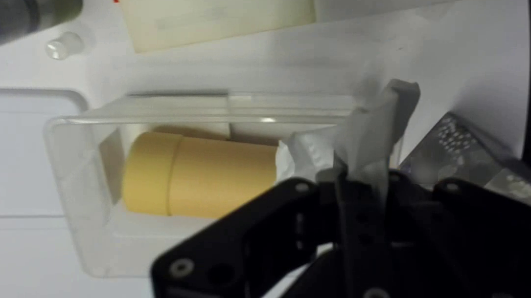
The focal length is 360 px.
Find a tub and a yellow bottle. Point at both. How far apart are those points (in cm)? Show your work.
Tub: pixel (64, 175), depth ~ 36.2 cm
Yellow bottle: pixel (214, 175), depth ~ 38.2 cm
Difference across the image ~ 14.7 cm
Depth difference = 38.2 - 36.2 = 2.0 cm
Total distance = sqrt(difference across the image**2 + depth difference**2) = sqrt(14.7**2 + 2.0**2) = 14.8 cm
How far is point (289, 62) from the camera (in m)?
0.415
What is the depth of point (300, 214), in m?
0.115
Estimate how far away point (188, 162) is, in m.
0.385
